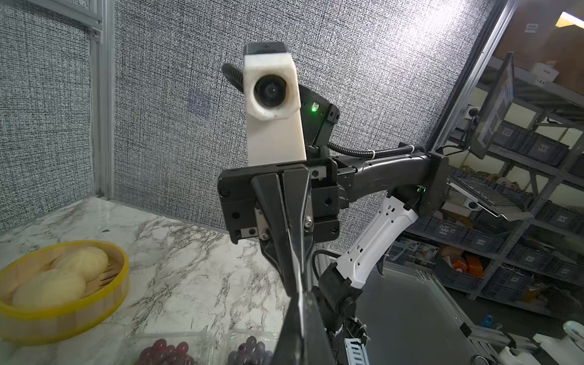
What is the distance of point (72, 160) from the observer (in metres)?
0.585

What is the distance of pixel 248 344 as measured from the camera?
0.345 metres

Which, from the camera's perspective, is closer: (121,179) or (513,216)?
(513,216)

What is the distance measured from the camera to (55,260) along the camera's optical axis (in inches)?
14.91

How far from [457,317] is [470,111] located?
0.607 meters

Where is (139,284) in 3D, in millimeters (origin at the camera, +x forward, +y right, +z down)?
(446, -326, 204)

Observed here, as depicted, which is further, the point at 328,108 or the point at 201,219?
the point at 201,219

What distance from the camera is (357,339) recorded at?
47.7 centimetres

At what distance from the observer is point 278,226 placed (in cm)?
10.9

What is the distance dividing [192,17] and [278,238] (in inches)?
26.72

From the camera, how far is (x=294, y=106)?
0.431 ft

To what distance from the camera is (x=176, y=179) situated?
70.1 centimetres

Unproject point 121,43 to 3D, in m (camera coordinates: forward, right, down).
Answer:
(0.575, -0.460, -0.352)

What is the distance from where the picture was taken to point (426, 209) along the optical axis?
38.3 cm

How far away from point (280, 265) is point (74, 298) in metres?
0.434

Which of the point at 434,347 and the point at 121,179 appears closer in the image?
the point at 434,347

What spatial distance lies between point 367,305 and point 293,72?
656 millimetres
